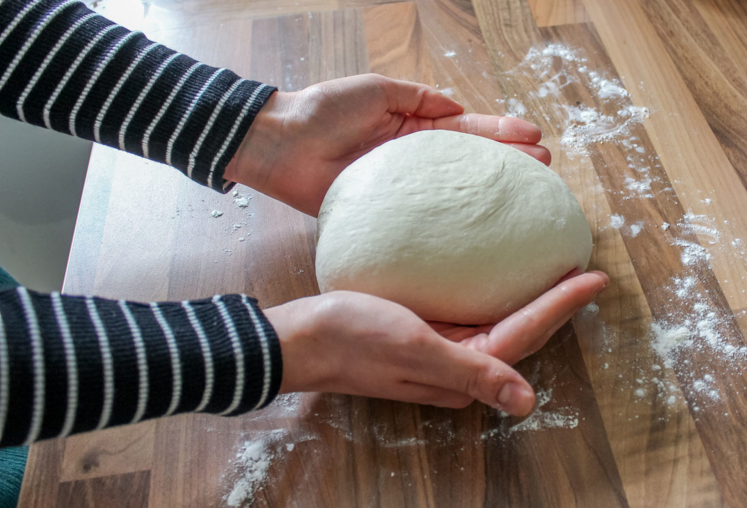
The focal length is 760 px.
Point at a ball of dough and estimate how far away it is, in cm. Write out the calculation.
Pixel: (451, 227)
Endpoints: (318, 222), (589, 232)
Apparent size = sqrt((589 - 318)**2 + (232 - 222)**2) = 271 px
Real size ~ 16.5 cm
Depth = focal length * real size / apparent size = 760 * 16.5 / 271 = 46.3 cm
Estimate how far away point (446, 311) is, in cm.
45.8
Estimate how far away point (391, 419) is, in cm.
46.6
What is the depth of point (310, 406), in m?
0.473
